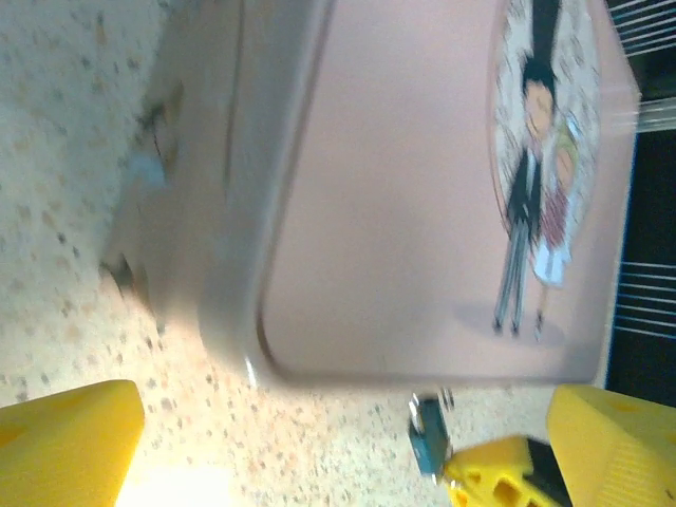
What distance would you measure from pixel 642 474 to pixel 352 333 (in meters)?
0.05

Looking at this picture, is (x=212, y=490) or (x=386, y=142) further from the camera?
(x=212, y=490)

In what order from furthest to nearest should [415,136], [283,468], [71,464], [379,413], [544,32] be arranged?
[379,413] > [283,468] > [544,32] > [415,136] > [71,464]

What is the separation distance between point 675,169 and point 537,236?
724 mm

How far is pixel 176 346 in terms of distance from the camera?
0.14 metres

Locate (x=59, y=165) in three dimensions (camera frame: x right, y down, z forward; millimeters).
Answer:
(-80, -25, 116)

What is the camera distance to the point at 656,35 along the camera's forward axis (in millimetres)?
532

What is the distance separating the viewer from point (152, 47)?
132mm

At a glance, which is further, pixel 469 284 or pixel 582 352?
pixel 582 352

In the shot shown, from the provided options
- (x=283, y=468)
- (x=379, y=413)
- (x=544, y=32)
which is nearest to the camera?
(x=544, y=32)

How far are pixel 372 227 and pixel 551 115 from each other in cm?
10.6

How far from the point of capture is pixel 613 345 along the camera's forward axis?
687 mm

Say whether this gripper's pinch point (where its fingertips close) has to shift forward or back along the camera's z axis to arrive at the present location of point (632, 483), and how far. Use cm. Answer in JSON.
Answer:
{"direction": "back", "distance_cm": 2.5}

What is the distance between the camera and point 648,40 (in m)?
0.54

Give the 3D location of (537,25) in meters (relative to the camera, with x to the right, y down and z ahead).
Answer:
(0.067, -0.076, 0.136)

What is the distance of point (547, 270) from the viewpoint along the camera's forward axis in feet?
0.52

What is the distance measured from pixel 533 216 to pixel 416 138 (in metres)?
0.07

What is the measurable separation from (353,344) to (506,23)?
10.6 cm

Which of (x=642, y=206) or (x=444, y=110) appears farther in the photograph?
(x=642, y=206)

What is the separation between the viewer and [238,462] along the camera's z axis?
6.55 inches

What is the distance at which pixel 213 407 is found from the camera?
0.515 ft

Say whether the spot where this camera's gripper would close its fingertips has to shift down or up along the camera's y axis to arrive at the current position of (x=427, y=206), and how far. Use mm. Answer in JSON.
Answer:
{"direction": "up", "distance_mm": 45}

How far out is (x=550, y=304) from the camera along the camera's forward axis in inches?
6.46

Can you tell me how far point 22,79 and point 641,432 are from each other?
0.527ft

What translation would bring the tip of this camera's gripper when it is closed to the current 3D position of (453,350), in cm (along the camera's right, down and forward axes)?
(3.1, -0.7, 2.0)

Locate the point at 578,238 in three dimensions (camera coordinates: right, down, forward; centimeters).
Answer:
(10.7, -0.7, 18.2)

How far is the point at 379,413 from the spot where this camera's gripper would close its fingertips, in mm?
151
